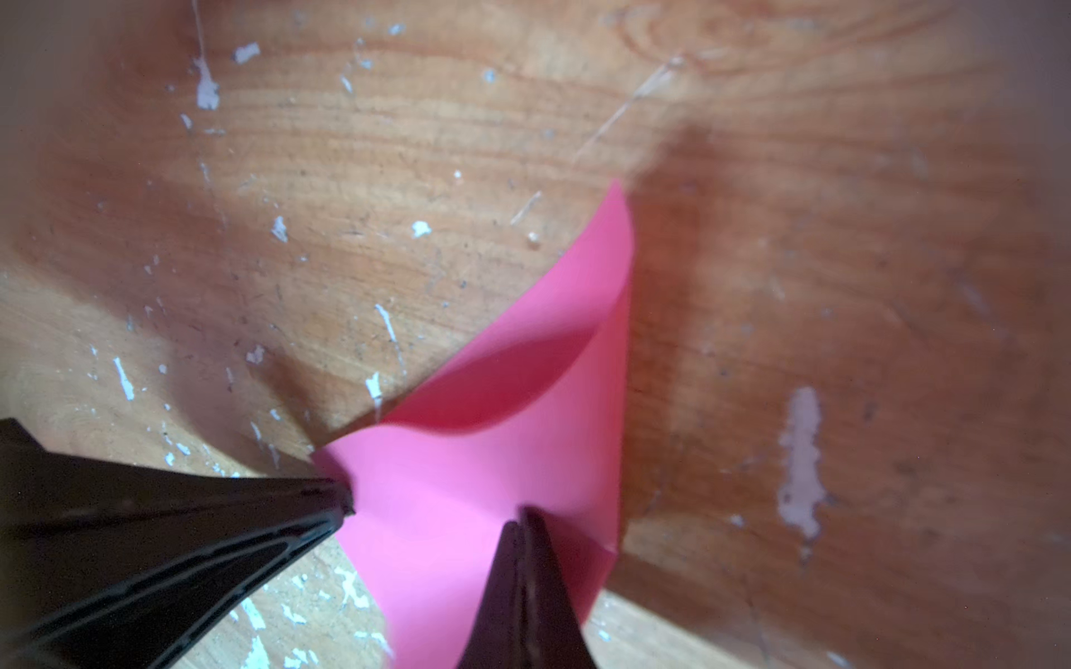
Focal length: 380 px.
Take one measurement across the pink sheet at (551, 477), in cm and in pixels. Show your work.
Actual span ~ 5.8 cm
Endpoints: (448, 362), (617, 550)
Apparent span = sqrt((617 - 448)**2 + (550 - 362)**2) = 253 px
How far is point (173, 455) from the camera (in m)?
0.165
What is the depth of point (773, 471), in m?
0.072
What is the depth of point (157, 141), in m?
0.122
